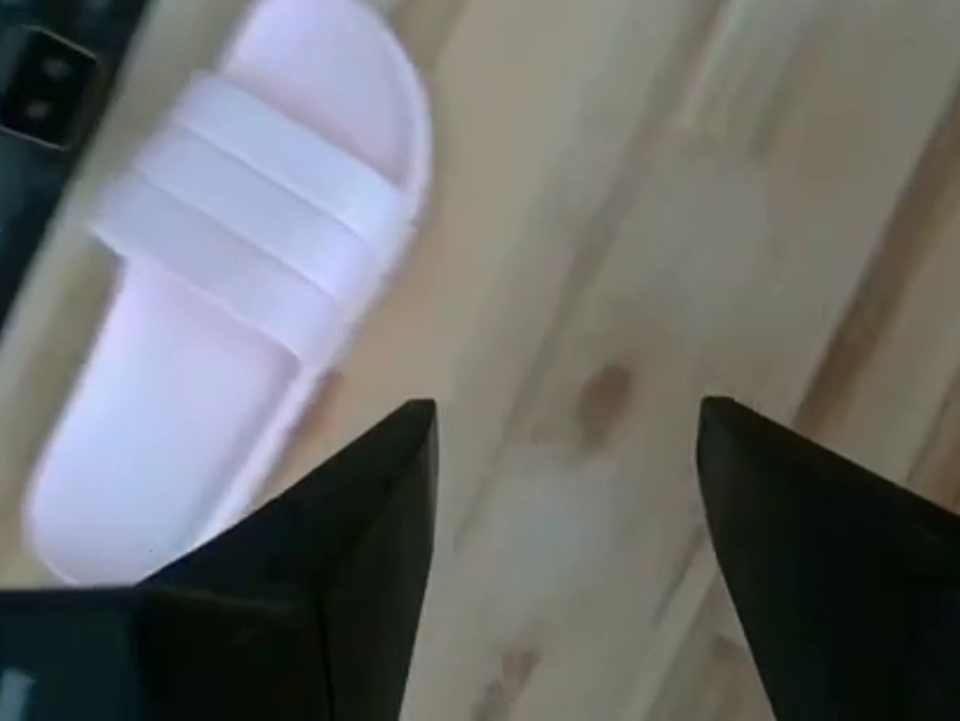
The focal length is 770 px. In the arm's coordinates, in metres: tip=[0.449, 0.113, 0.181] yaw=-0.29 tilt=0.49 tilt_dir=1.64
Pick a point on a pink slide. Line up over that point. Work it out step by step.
Pink slide: pixel (264, 205)
Spot straight below the gripper: (621, 396)
Offset right in the image ≈ -0.121 m
Offset up in the image ≈ 0.065 m
Image right, in the arm's axes = (cos(yaw), sin(yaw)) = (cos(-0.29), sin(-0.29)) = (0.958, -0.286)
Image up, in the arm's axes = (-sin(yaw), cos(yaw)) = (0.286, 0.958)
Move = offset right × image right + offset up × image up = -0.121 × (0.958, -0.286) + 0.065 × (0.286, 0.958) = (-0.097, 0.097) m
Target = tip + move = (0.449, 0.113) + (-0.097, 0.097) = (0.352, 0.210) m
Distance to move = √((-0.097)² + 0.097²) = 0.137 m
Lined up before moving (within 0.02 m)? 0.137 ≥ 0.02, so no
